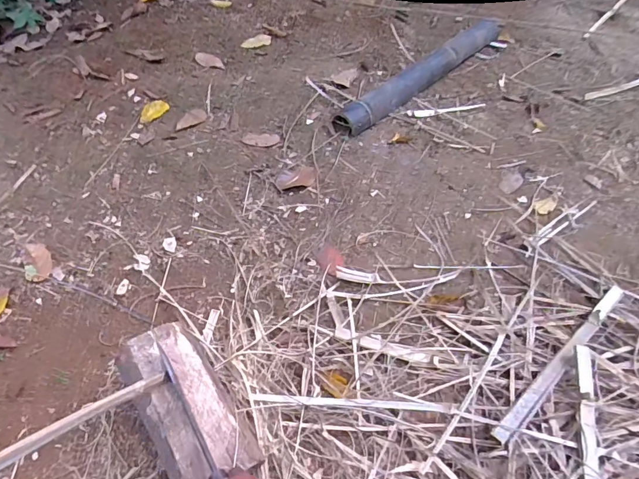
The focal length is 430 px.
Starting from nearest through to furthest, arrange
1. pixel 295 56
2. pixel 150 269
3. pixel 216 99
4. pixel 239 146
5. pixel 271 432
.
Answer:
pixel 271 432 → pixel 150 269 → pixel 239 146 → pixel 216 99 → pixel 295 56

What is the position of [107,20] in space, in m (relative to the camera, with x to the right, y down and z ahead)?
(-0.822, -0.848, 1.636)

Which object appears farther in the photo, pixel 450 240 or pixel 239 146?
pixel 239 146

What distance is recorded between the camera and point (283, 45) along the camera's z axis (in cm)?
156.3

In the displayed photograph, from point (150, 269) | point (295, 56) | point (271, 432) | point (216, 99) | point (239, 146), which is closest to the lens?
point (271, 432)

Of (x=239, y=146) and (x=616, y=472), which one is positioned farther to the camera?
(x=239, y=146)

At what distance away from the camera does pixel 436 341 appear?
34.26 inches

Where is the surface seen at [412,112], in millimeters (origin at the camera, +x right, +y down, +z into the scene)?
(284, -394, 1376)

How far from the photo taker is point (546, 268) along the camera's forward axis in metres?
1.015

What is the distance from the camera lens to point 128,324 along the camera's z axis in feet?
2.751

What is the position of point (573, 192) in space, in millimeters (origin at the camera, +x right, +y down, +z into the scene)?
(673, -124, 1213)

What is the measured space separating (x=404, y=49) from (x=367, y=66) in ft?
0.720

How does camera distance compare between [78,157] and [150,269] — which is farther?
[78,157]

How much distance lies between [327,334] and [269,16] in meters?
1.370

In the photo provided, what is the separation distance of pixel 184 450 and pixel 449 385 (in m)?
0.486

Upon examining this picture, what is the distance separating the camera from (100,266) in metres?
0.913

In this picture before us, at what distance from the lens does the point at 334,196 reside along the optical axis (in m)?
1.099

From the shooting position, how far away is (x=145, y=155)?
115.0 centimetres

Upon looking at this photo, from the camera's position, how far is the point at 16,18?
1560 mm

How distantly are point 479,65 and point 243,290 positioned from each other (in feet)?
4.094

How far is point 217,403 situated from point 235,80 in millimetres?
1087

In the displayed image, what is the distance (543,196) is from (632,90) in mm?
731

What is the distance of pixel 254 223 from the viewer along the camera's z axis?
40.56 inches
